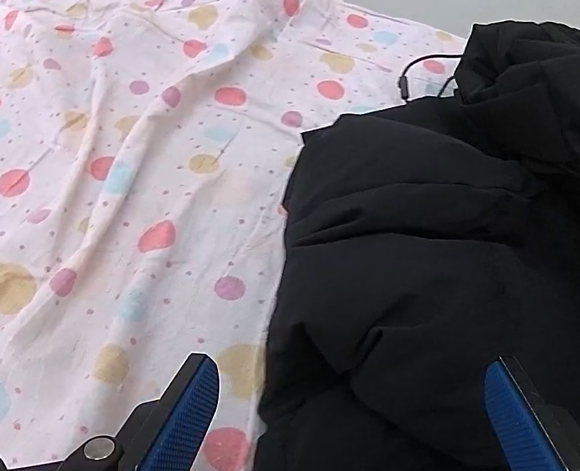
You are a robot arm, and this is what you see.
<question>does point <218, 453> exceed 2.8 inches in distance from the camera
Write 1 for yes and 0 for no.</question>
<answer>1</answer>
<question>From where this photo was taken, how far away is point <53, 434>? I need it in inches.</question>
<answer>6.0</answer>
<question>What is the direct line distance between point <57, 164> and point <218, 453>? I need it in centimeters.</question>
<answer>20.0</answer>
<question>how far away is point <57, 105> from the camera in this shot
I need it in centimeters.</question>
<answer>28.0</answer>
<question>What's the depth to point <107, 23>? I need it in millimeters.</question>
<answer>323</answer>
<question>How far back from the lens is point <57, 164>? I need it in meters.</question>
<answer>0.252</answer>
